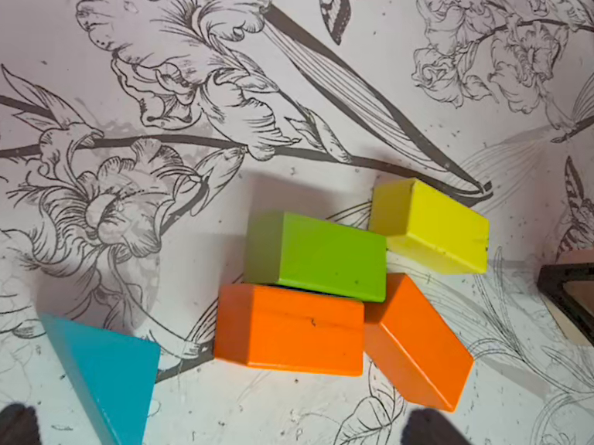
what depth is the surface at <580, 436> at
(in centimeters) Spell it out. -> thirty-nine centimetres
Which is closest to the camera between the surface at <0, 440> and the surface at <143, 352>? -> the surface at <0, 440>
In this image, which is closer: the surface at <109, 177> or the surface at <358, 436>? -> the surface at <109, 177>
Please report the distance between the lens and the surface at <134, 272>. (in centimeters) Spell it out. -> twenty-two centimetres
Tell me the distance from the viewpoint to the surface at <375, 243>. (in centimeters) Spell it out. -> twenty-six centimetres
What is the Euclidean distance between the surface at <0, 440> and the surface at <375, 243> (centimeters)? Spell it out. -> twenty centimetres
